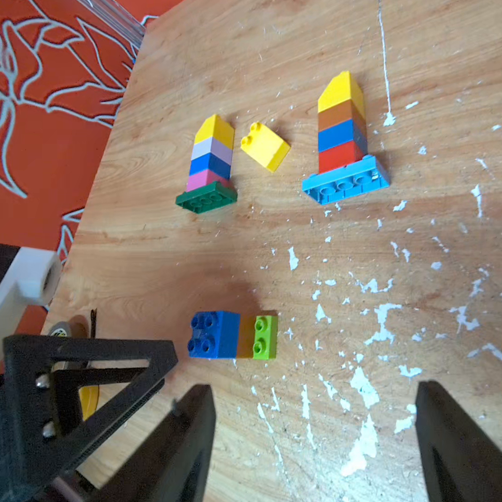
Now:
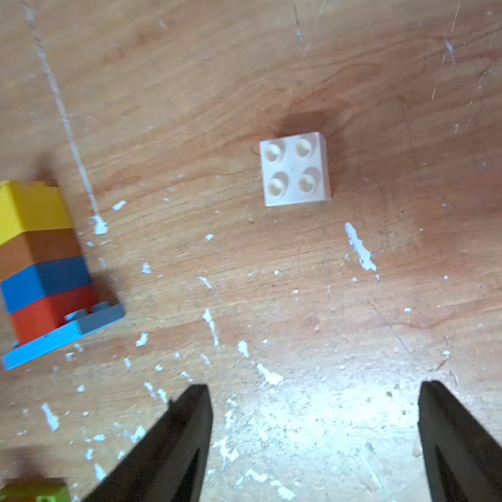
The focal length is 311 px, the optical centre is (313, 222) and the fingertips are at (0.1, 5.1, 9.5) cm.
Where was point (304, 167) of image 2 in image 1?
out of view
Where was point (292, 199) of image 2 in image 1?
out of view
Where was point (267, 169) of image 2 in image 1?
out of view
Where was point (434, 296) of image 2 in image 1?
out of view
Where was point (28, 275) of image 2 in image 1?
[346, 125]
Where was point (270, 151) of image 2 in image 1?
out of view
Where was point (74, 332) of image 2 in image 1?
[370, 165]
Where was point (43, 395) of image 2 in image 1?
[293, 240]
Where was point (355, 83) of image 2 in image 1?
out of view
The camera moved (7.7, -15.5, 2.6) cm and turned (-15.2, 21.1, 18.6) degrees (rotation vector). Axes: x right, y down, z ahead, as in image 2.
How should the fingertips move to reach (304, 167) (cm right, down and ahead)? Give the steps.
In image 1: out of view, so can't triangulate
Depth by eye ≈ 15.7 cm
Right of the camera ≈ -0.5 cm
Down from the camera ≈ -2.6 cm
Offset = (right, down, depth) - fingertips = (-0.5, -2.6, 15.7) - (0.1, 5.1, 9.5) = (-0.6, -7.7, 6.2) cm
If I closed now, would that point be between the fingertips? no
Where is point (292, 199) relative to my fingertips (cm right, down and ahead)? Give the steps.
In image 1: out of view, so can't triangulate
Depth by eye ≈ 16.0 cm
Right of the camera = (x - centre x) × depth / focal length = (292 - 313) × 16.0 / 311 = -1.1 cm
Down from the camera = (y - centre y) × depth / focal length = (199 - 222) × 16.0 / 311 = -1.2 cm
Offset = (right, down, depth) - fingertips = (-1.1, -1.2, 16.0) - (0.1, 5.1, 9.5) = (-1.2, -6.3, 6.5) cm
If I closed now, would that point be between the fingertips? no
